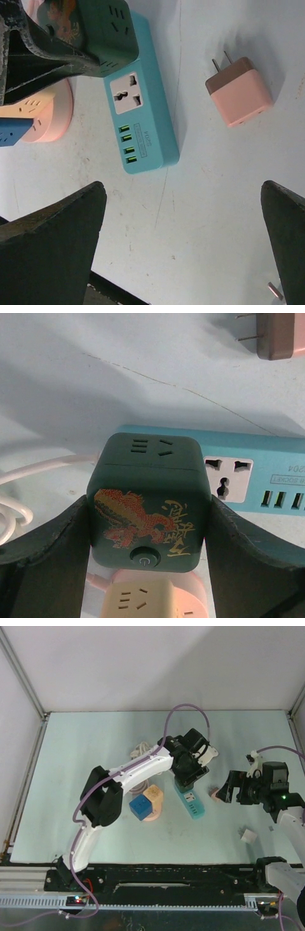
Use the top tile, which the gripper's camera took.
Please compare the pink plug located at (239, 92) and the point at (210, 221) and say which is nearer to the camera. pink plug located at (239, 92)
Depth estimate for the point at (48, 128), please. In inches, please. 13.5
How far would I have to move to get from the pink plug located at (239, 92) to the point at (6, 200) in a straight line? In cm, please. 40.8
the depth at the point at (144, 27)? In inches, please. 10.9
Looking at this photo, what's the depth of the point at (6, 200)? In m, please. 0.459
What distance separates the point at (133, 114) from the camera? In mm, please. 266
